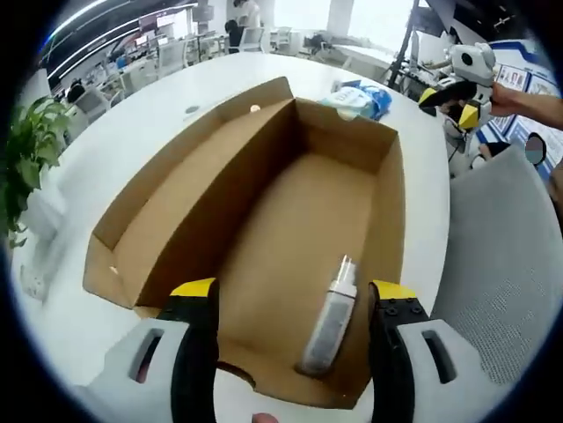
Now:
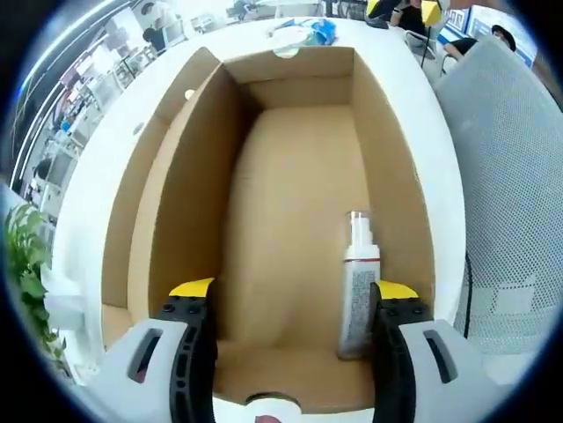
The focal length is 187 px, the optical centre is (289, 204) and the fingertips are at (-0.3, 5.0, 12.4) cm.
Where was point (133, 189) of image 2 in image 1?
[169, 160]
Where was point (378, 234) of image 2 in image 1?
[359, 279]
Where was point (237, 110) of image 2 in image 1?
[286, 140]
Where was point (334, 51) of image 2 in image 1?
[382, 129]
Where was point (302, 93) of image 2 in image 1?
[343, 152]
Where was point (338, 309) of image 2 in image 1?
[307, 331]
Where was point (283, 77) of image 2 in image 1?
[335, 132]
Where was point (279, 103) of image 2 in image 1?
[323, 151]
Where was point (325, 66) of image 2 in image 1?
[370, 138]
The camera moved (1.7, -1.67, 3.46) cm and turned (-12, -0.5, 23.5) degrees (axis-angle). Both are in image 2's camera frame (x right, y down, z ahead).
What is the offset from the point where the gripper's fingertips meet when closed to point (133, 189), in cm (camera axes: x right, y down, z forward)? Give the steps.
Same point in image 1: (169, 160)
Lens distortion: too large to triangulate
Depth by eye ≈ 18.5 cm
Right of the camera ≈ -21.0 cm
Down from the camera ≈ -2.0 cm
Offset = (right, down, depth) - fingertips = (-21.0, -2.0, 18.5) - (-0.3, 5.0, 12.4) = (-20.7, -7.0, 6.1) cm
Between the fingers? no
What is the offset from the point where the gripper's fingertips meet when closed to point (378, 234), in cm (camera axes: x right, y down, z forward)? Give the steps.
Same point in image 1: (359, 279)
Lens distortion: too large to triangulate
Depth by eye ≈ 14.7 cm
Right of the camera ≈ 7.7 cm
Down from the camera ≈ 2.6 cm
Offset = (right, down, depth) - fingertips = (7.7, 2.6, 14.7) - (-0.3, 5.0, 12.4) = (8.0, -2.4, 2.3) cm
Between the fingers? no
